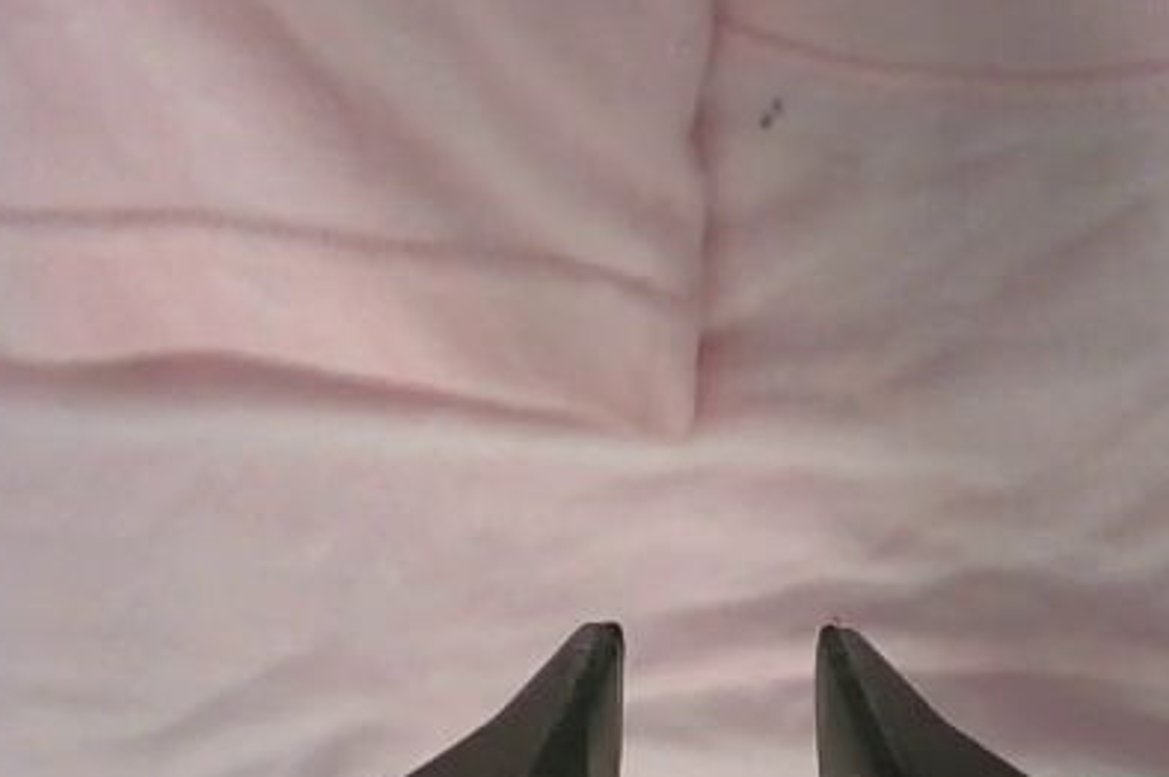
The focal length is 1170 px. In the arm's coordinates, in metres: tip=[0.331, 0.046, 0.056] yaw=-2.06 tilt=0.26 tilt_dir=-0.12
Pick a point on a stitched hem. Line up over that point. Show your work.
Stitched hem: at (215, 238)
Spot straight below the gripper: (746, 453)
Offset right in the picture ~ -0.078 m
Offset up in the picture ~ 0.036 m
Picture right, in the arm's axes = (cos(yaw), sin(yaw)) = (cos(-2.06), sin(-2.06)) = (-0.470, -0.883)
Picture up, in the arm's axes = (-sin(yaw), cos(yaw)) = (0.883, -0.470)
Move = offset right * picture right + offset up * picture up = -0.078 * (-0.470, -0.883) + 0.036 * (0.883, -0.470) = (0.068, 0.052) m
Goal = tip + move = (0.331, 0.046) + (0.068, 0.052) = (0.399, 0.098) m
Length of the move = sqrt(0.068**2 + 0.052**2) = 0.086 m
Lined up to begin with (within 0.02 m)? 0.086 >= 0.02, so no
